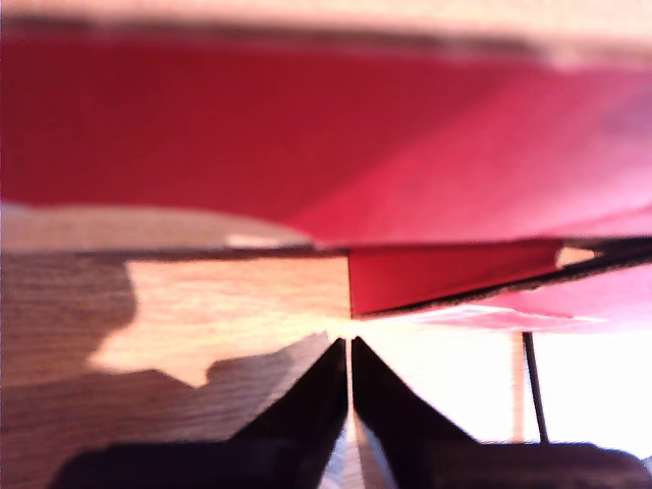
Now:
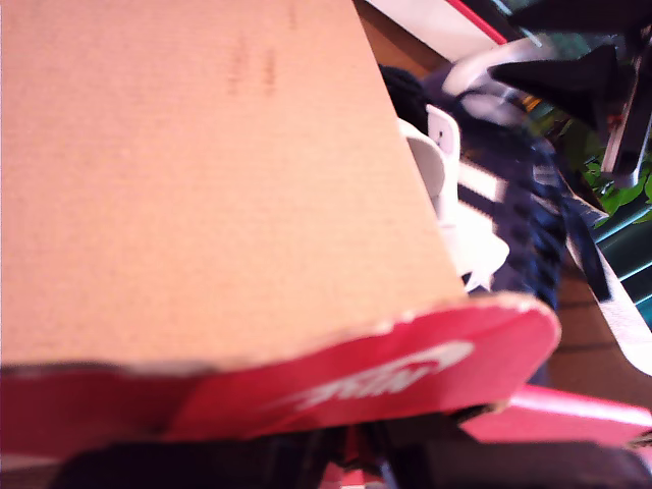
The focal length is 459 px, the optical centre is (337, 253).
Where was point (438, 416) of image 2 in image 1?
on the gripper
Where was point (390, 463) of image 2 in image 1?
on the gripper
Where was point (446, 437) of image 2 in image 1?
on the gripper
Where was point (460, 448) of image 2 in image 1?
on the gripper
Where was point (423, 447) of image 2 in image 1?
on the gripper
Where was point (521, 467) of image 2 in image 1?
on the gripper
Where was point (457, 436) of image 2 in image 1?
on the gripper
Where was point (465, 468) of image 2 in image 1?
on the gripper
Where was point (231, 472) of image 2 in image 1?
on the gripper
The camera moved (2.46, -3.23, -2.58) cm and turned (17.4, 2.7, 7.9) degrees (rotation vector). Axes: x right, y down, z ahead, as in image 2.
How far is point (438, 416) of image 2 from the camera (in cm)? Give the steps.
Same point in image 1: it moves with the camera, so can't triangulate
Depth ≈ 8.6 cm
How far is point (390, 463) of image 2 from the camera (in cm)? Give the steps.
Same point in image 1: it moves with the camera, so can't triangulate
Depth ≈ 7.7 cm
